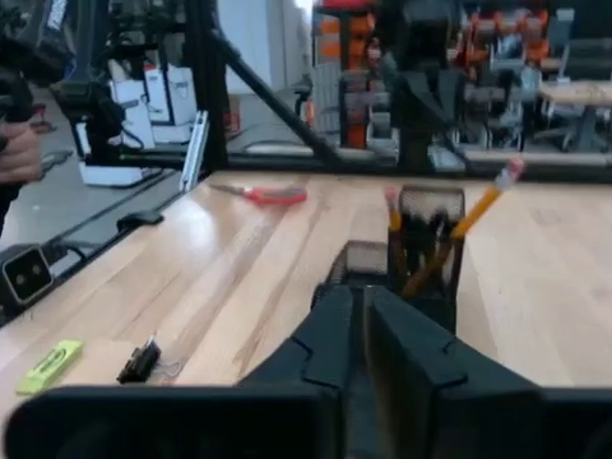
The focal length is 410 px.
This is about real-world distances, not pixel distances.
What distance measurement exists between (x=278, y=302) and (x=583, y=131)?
8.306 feet

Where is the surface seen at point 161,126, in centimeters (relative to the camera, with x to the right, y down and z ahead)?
(-120.9, -85.9, 346.0)

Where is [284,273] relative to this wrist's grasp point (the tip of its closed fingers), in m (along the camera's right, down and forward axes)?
(-0.035, 0.027, 0.318)

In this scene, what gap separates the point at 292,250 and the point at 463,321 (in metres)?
0.202

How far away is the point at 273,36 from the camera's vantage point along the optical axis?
4.491m

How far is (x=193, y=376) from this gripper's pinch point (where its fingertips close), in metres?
0.231

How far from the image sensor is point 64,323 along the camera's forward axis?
36.4 cm

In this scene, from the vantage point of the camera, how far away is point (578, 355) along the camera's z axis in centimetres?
30.1

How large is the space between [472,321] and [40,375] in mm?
338

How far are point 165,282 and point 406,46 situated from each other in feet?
1.143

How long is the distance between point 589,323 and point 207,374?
1.019ft

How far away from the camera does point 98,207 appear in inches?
113.15

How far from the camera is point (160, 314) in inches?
14.57

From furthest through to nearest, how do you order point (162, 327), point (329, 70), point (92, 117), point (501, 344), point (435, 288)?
point (329, 70) > point (92, 117) > point (162, 327) > point (501, 344) > point (435, 288)

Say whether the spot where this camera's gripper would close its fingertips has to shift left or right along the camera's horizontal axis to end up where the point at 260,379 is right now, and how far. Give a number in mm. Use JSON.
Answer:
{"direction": "left", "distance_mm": 19}

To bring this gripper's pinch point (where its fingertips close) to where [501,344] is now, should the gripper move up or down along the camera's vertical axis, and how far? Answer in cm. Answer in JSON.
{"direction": "down", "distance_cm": 7.1}

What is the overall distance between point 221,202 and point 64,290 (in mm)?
252

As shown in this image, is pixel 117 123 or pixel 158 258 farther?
pixel 117 123

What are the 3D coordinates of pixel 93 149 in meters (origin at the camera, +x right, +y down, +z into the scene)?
(-0.401, -0.151, 0.783)

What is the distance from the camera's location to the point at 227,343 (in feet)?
1.089

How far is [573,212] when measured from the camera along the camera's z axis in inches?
20.96

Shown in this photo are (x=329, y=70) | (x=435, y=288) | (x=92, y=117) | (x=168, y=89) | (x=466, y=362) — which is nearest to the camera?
(x=466, y=362)

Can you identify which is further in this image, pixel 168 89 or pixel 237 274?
pixel 168 89

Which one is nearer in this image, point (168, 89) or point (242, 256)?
point (242, 256)

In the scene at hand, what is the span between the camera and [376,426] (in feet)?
0.827

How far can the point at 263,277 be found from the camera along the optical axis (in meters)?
0.421

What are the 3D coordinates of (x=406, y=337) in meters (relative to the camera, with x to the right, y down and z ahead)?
(0.018, 0.019, 0.073)
